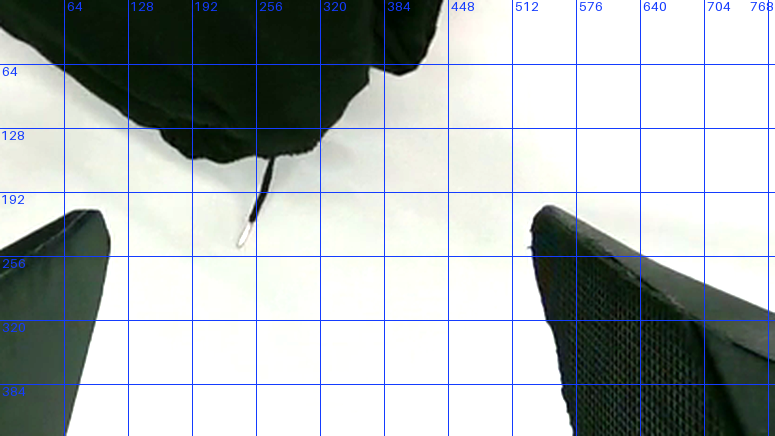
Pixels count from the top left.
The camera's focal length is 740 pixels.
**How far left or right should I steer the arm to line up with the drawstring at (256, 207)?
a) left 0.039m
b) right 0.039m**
a

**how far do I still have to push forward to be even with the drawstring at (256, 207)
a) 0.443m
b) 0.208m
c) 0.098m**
b

